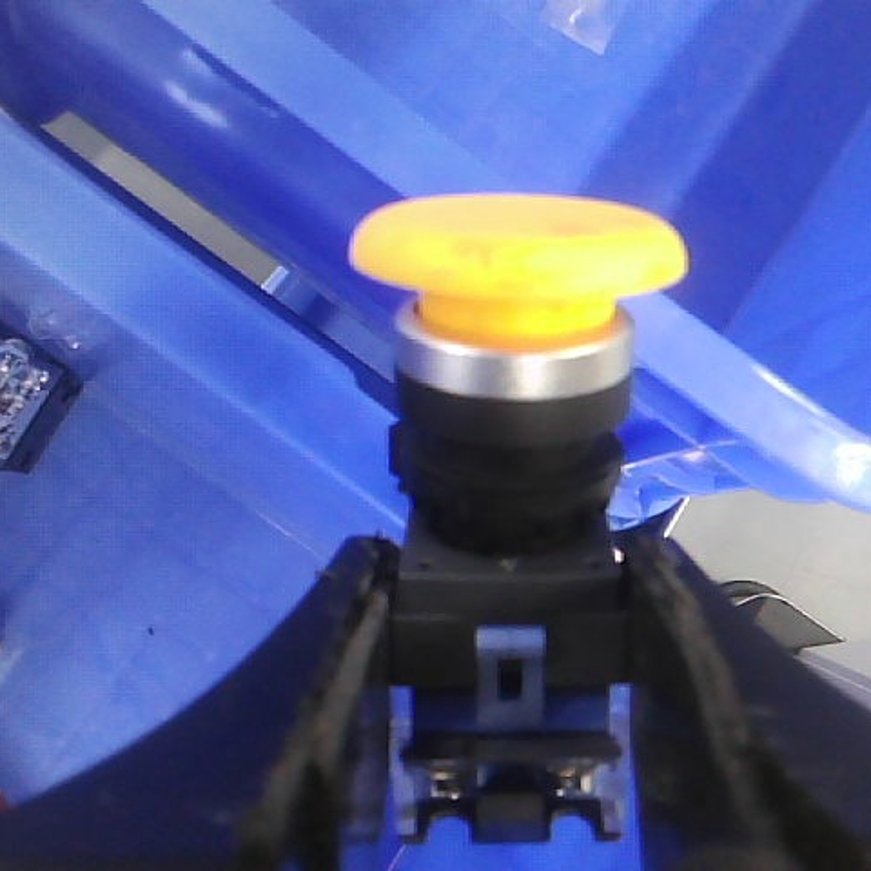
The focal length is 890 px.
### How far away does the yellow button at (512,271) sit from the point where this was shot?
That's 9.6cm.

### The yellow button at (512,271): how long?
That's around 3.8cm.

